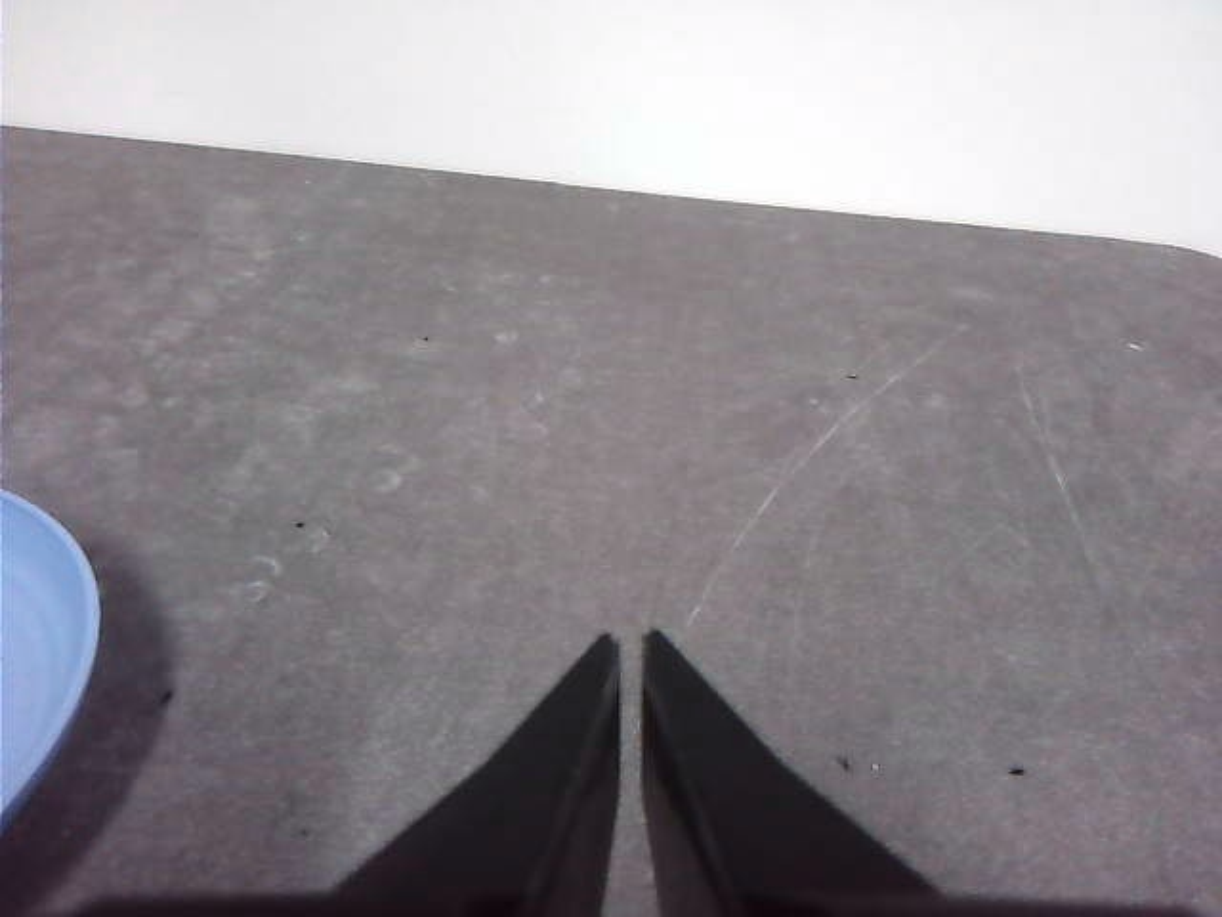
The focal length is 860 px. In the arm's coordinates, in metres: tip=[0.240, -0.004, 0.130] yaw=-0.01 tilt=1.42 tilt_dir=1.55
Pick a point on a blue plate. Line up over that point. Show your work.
Blue plate: at (37, 652)
Where the gripper would land: below the picture
Error right in the picture ≈ -0.167 m
Error up in the picture ≈ 0.096 m
Picture right, in the arm's axes = (cos(yaw), sin(yaw)) = (cos(-0.01), sin(-0.01)) = (1.000, -0.010)
Picture up, in the arm's axes = (-sin(yaw), cos(yaw)) = (0.010, 1.000)
Move = error right × picture right + error up × picture up = -0.167 × (1.000, -0.010) + 0.096 × (0.010, 1.000) = (-0.166, 0.098) m
Goal = tip + move = (0.240, -0.004) + (-0.166, 0.098) = (0.074, 0.094) m
Length of the move = √((-0.166)² + 0.098²) = 0.193 m
Lined up to begin with (within 0.02 m)? 0.193 ≥ 0.02, so no
